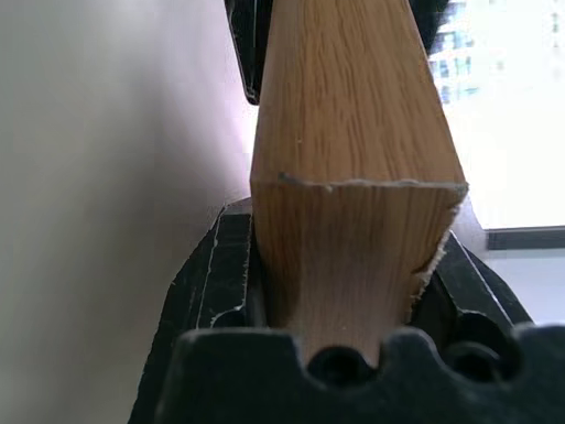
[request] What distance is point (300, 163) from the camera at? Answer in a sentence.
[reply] From the viewpoint of this photo, point (300, 163) is 61 mm away.
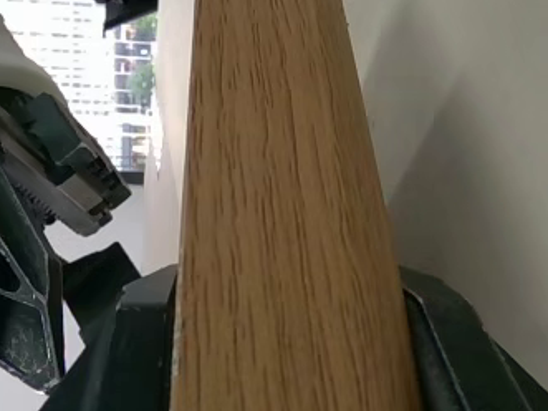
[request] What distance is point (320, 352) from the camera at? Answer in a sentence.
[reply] From the viewpoint of this photo, point (320, 352) is 69 mm away.
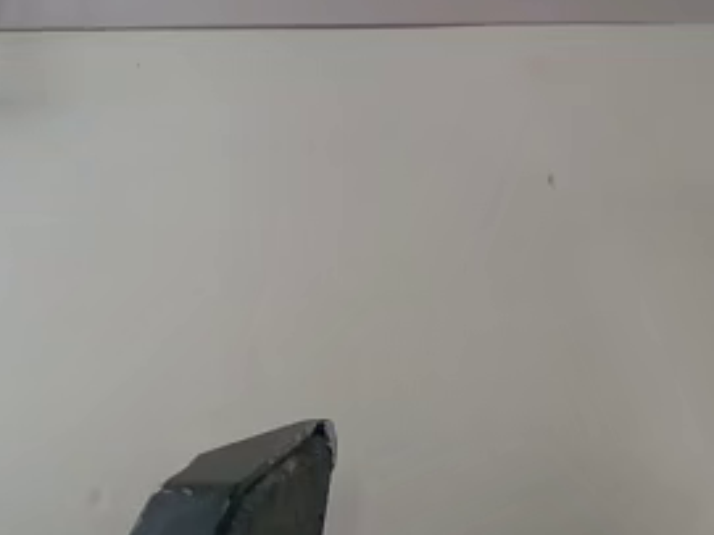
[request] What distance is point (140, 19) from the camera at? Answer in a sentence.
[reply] From the viewpoint of this photo, point (140, 19) is 198 mm away.
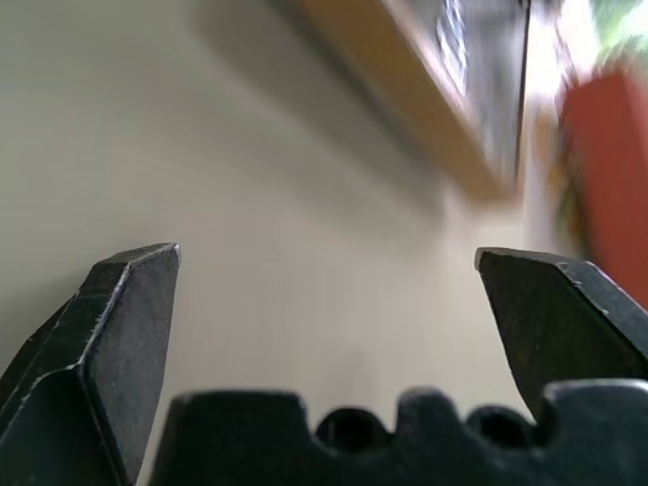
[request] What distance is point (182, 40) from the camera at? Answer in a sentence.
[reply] From the viewpoint of this photo, point (182, 40) is 119 mm away.
